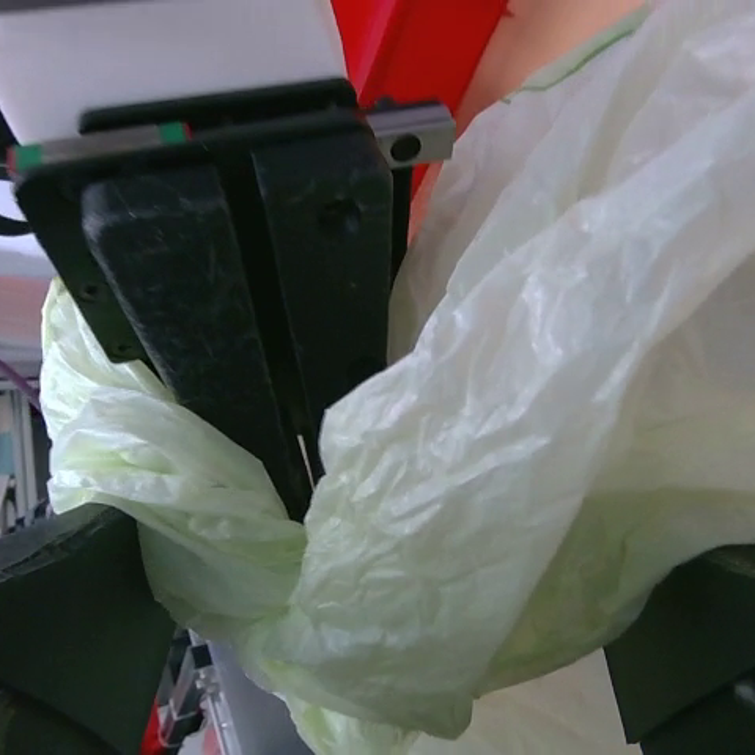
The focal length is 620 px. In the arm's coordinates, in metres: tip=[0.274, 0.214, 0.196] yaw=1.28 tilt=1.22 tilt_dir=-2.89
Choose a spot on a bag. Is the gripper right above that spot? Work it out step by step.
Bag: at (494, 549)
Where the gripper would land: (387, 462)
Error right in the image ≈ 0.060 m
Error up in the image ≈ -0.008 m
Image right, in the arm's axes = (cos(yaw), sin(yaw)) = (cos(1.28), sin(1.28)) = (0.287, 0.958)
Image up, in the arm's axes = (-sin(yaw), cos(yaw)) = (-0.958, 0.287)
Move = error right × image right + error up × image up = 0.060 × (0.287, 0.958) + (-0.008) × (-0.958, 0.287) = (0.025, 0.055) m
Target = tip + move = (0.274, 0.214) + (0.025, 0.055) = (0.299, 0.269) m
Length of the move = √(0.025² + 0.055²) = 0.060 m
Lined up (within 0.02 m)? 0.060 ≥ 0.02, so no
